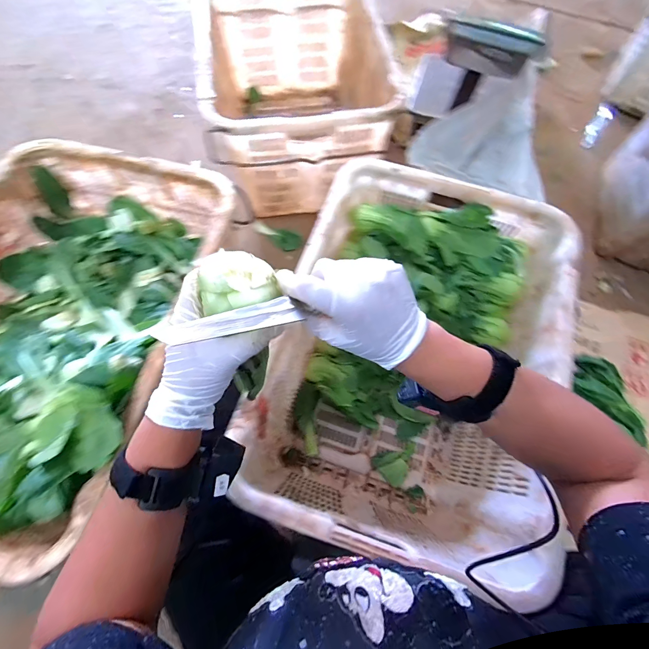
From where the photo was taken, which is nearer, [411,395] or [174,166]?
[411,395]

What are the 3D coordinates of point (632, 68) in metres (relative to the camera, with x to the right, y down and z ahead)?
(1.088, -0.905, 1.139)

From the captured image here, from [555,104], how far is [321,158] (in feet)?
3.399

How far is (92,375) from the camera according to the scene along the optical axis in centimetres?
46.8

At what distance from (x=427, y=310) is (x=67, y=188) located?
2.809ft

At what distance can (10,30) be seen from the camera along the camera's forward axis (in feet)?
4.896

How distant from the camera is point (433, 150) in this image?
1.085m

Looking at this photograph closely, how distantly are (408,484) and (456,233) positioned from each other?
22.82 inches

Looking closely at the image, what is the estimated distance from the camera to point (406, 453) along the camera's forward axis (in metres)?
0.778

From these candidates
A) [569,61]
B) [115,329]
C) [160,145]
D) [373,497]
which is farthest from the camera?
[569,61]

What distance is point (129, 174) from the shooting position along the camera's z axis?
2.221 ft

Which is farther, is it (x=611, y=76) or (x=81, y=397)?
(x=611, y=76)

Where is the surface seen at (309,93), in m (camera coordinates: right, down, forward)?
(-0.060, -0.896, 1.254)

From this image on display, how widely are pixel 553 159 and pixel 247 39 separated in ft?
4.043

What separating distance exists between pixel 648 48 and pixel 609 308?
2.964 feet

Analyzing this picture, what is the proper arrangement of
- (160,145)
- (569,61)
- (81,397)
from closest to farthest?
(81,397) → (160,145) → (569,61)

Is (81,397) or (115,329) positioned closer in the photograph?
(81,397)

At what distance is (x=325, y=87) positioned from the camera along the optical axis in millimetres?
1231

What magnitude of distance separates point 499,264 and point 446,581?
1.945ft

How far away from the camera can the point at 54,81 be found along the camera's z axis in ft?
4.211

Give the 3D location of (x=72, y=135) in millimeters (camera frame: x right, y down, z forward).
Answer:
(-894, -670, 1143)

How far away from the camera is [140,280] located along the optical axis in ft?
2.207

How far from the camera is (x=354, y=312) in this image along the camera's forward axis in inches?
9.61
